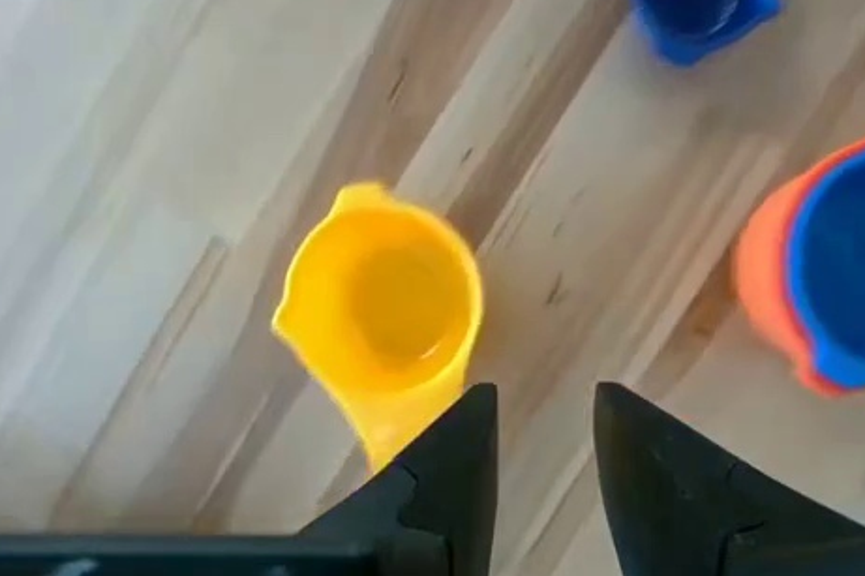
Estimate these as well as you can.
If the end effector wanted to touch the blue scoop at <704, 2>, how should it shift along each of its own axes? right by 7.4 cm, up by 8.8 cm, forward by 18.0 cm
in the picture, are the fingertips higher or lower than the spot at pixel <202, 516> higher
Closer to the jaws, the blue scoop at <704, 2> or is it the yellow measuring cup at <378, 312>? yellow measuring cup
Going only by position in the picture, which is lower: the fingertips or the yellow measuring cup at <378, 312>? the fingertips
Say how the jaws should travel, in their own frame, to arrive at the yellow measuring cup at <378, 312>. left by 6.1 cm, down by 3.5 cm, forward by 14.5 cm
